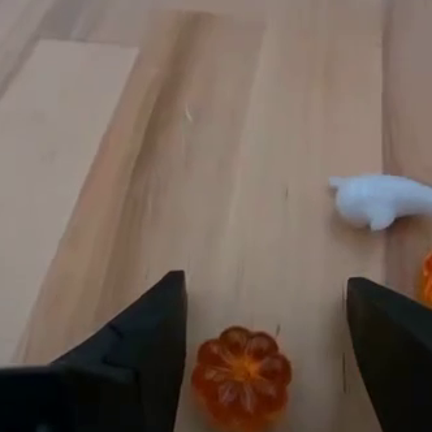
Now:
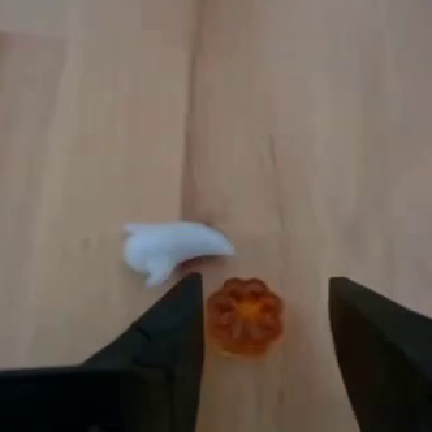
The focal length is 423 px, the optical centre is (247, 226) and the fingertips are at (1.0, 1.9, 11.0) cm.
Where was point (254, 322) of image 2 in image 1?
out of view
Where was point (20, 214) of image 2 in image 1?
[221, 160]
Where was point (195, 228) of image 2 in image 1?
[414, 182]
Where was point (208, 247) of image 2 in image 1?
[428, 204]
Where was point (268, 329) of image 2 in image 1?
out of view
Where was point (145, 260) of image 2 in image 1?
[362, 209]
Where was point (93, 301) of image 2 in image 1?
[296, 248]
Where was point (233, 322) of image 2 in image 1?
out of view
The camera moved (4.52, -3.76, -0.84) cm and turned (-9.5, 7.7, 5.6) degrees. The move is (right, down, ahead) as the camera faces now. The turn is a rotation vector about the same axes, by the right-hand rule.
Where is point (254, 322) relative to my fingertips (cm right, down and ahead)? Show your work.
Match in image 1: out of view, so can't triangulate
Depth ≈ 12.6 cm
Right of the camera = (x - centre x) × depth / focal length = (254 - 247) × 12.6 / 423 = 0.2 cm
Down from the camera = (y - centre y) × depth / focal length = (322 - 226) × 12.6 / 423 = 2.9 cm
From the fingertips = (right, down, depth) - fingertips = (0.2, 2.9, 12.6) - (1.0, 1.9, 11.0) = (-0.8, 1.0, 1.6) cm
If I closed now, would that point be between the fingertips? maybe
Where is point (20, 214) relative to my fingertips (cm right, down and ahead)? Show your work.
Match in image 1: (221, 160)
Lens distortion: small
With the camera's turn undone = (221, 160) rotated by (9.5, -7.7, -5.6) degrees = (150, 90)
Parallax in x = 150 - 20 = 130 px
Pixels from centre = 150 - 247 = -97 px
Depth = (focal length × move right - pixels from centre × move ahead) / parallax = (423 × 4.52 - (-97) × (-0.84)) / 130 = (1911.96 - 81.48) / 130 = 1830.48 / 130 = 14.1 cm
Right of the camera = (x - centre x) × depth / focal length = (20 - 247) × 14.1 / 423 = -7.6 cm
Down from the camera = (y - centre y) × depth / focal length = (214 - 226) × 14.1 / 423 = -0.4 cm
From the fingertips = (right, down, depth) - fingertips = (-7.6, -0.4, 14.1) - (1.0, 1.9, 11.0) = (-8.6, -2.3, 3.1) cm
If I closed now, would that point be between the fingertips? no
